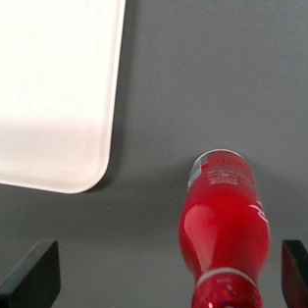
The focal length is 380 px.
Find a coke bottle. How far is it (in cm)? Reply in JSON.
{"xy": [222, 260], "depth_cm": 16.5}
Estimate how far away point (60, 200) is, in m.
0.331
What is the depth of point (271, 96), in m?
0.311
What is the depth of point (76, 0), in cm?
30.5
